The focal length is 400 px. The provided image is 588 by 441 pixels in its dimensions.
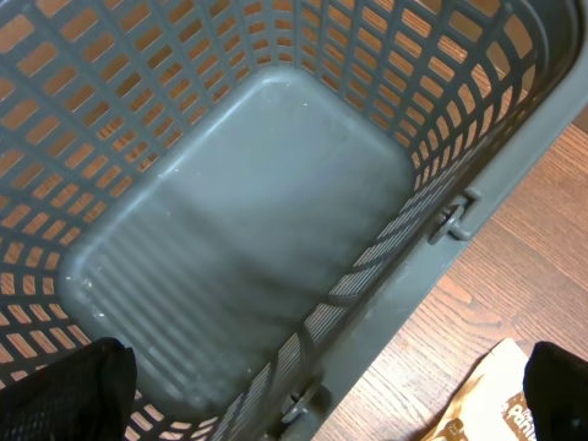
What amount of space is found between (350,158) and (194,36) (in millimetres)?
200

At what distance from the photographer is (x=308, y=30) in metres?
0.39

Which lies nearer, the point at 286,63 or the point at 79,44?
the point at 79,44

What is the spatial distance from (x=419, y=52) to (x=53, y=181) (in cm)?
33.2

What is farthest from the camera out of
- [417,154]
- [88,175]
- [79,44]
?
[417,154]

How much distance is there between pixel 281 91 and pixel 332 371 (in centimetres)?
38.4

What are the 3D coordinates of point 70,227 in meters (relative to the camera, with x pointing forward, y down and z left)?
(0.404, 0.007, 0.218)

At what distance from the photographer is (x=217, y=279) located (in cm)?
42.5

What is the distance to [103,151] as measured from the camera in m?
0.37

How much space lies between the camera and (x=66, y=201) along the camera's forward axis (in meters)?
0.38

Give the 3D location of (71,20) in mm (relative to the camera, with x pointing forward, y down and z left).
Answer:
(271, -132, 146)

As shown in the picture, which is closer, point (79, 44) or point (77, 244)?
point (79, 44)

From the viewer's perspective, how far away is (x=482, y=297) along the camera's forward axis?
425 mm

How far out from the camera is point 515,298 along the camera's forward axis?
0.42 m

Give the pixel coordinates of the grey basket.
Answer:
(504, 135)

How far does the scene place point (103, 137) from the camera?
36.1cm

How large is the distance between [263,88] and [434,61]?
207 millimetres

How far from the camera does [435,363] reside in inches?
16.18
